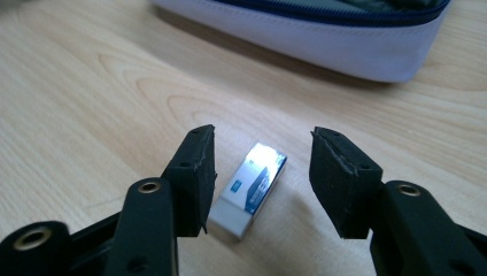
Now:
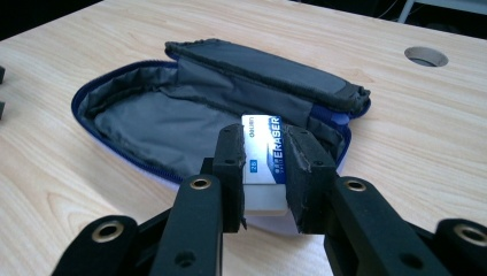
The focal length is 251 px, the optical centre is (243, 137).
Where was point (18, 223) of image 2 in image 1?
[73, 77]
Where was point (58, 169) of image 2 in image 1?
[106, 36]
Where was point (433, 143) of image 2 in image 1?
out of view
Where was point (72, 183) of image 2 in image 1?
[123, 47]
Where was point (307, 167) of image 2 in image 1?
on the gripper
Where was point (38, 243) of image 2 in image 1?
[95, 93]
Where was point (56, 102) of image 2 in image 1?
out of view
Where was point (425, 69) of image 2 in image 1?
out of view
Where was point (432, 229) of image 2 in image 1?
out of view
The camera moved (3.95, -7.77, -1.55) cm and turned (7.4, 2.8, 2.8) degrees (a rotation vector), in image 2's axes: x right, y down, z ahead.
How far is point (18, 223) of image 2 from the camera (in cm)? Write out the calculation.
Match in image 1: (73, 77)
Lens distortion: small
Corrected for the turn = (73, 77) rotated by (-7.4, -2.8, -2.8) degrees = (56, 118)
Parallax in y = 118 - 223 = -105 px
Pixels from centre = 118 - 137 = -19 px
Depth = (focal length * move down - pixels from centre * move ahead) / parallax = (251 * (-7.77) - (-19) * (-1.55)) / (-105) = (-1950.27 - 29.45) / (-105) = -1979.72 / (-105) = 18.9 cm
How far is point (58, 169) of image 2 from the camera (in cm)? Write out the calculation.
Match in image 1: (106, 36)
Lens distortion: small
Corrected for the turn = (106, 36) rotated by (-7.4, -2.8, -2.8) degrees = (92, 77)
Parallax in y = 77 - 169 = -92 px
Pixels from centre = 77 - 137 = -60 px
Depth = (focal length * move down - pixels from centre * move ahead) / parallax = (251 * (-7.77) - (-60) * (-1.55)) / (-92) = (-1950.27 - 93) / (-92) = -2043.27 / (-92) = 22.2 cm
